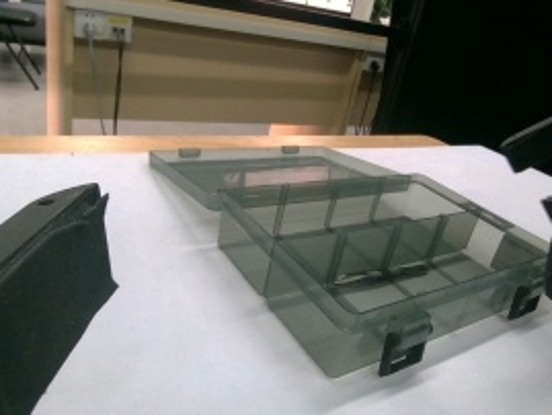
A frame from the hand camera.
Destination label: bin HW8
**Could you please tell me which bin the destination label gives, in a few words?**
Bin HW8

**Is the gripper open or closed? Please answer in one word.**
Open

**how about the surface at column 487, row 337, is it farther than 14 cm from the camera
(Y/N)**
Y.

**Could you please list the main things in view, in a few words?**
Clear plastic compartment box, gripper fingers, white tabletop, wall sockets, cables

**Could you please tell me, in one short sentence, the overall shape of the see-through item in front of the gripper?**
It is rectangular.

